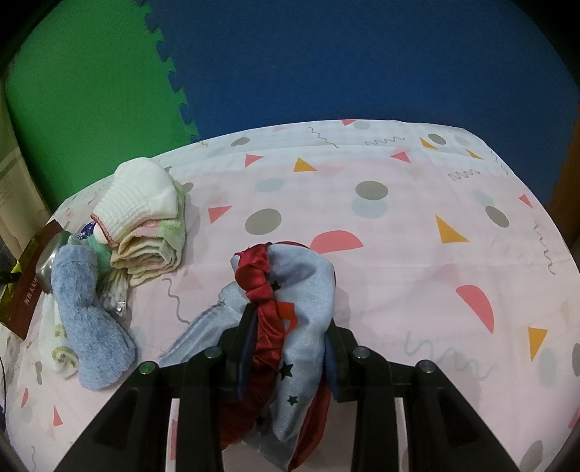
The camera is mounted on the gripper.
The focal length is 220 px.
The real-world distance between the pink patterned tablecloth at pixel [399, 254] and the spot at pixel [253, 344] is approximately 0.112 metres.
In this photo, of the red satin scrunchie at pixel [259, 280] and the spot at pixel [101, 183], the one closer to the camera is the red satin scrunchie at pixel [259, 280].
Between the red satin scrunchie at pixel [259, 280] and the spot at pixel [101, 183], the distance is 0.590 metres.
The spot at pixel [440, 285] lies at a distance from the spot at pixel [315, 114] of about 0.327 metres.
